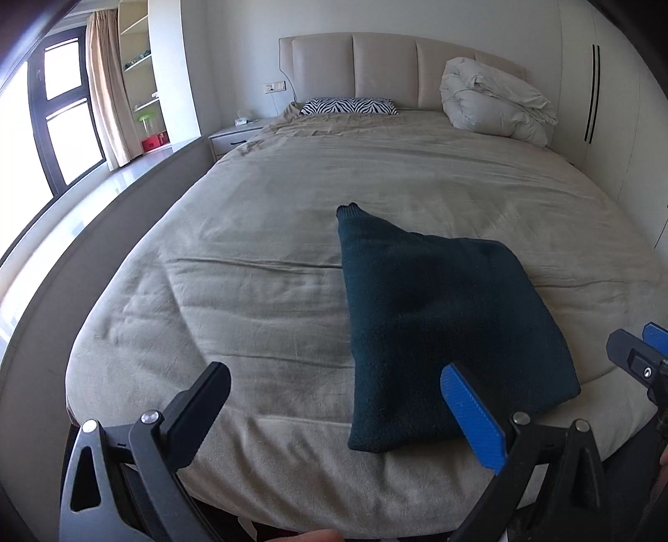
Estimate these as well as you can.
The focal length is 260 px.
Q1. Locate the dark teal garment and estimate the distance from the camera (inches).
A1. <439, 317>, 8.8 inches

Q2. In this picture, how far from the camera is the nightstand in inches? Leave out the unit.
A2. 60.6

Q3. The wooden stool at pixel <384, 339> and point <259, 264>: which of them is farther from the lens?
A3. not visible

